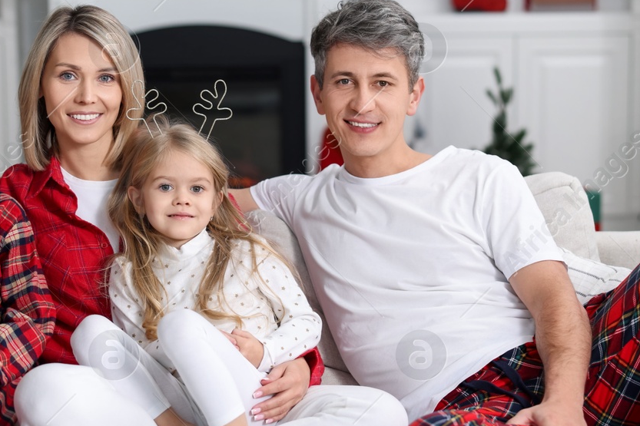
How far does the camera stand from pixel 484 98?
447cm

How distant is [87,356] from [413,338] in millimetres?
501

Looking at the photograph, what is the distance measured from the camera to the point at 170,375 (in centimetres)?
165

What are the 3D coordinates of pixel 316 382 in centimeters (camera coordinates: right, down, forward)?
(-1, 27, 178)

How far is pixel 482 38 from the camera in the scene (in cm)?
444

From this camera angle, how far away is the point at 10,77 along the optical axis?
436 cm

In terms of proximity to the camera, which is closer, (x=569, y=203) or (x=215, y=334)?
(x=215, y=334)

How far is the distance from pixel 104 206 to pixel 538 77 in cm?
298

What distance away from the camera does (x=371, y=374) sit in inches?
69.5

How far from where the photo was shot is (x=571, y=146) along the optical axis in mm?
4535

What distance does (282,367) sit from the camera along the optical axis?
5.54ft

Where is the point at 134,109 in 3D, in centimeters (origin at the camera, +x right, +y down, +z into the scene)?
(-31, -18, 185)

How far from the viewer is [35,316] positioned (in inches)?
66.7

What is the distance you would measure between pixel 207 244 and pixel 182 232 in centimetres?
7

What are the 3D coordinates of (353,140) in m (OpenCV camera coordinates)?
(0.05, -0.12, 1.77)

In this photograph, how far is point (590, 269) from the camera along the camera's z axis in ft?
6.16

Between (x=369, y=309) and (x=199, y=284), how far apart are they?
27cm

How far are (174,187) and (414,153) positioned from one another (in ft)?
1.38

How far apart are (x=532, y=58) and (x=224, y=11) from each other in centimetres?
125
